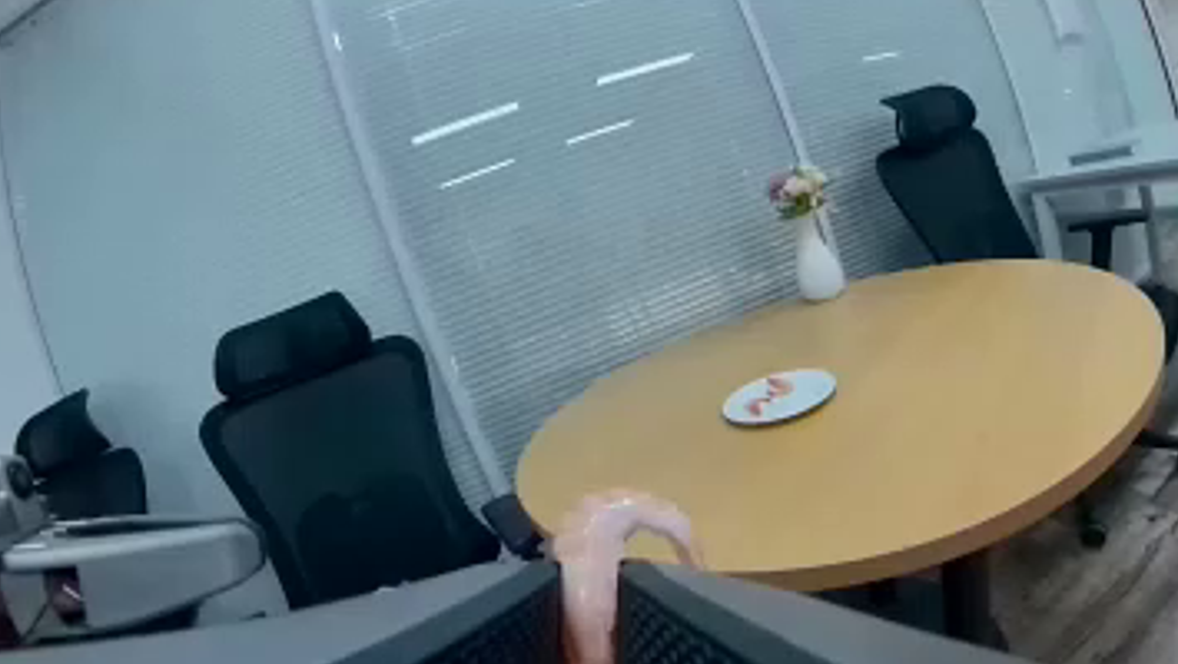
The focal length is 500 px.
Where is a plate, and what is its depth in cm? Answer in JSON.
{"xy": [794, 393], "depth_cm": 63.6}
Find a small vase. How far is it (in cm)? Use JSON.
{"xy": [824, 280], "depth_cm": 106.7}
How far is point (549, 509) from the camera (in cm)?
58.4
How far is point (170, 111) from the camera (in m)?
1.06
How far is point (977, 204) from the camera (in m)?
1.19
